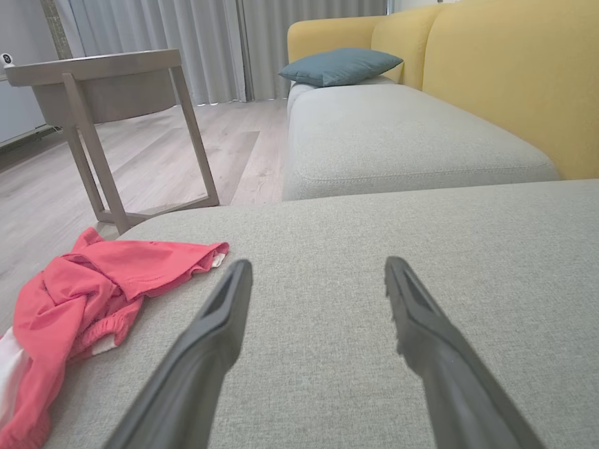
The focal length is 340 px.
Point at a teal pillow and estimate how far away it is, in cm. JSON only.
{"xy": [342, 67], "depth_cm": 159.7}
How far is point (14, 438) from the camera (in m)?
0.18
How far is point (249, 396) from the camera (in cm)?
22.0
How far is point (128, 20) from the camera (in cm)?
317.9
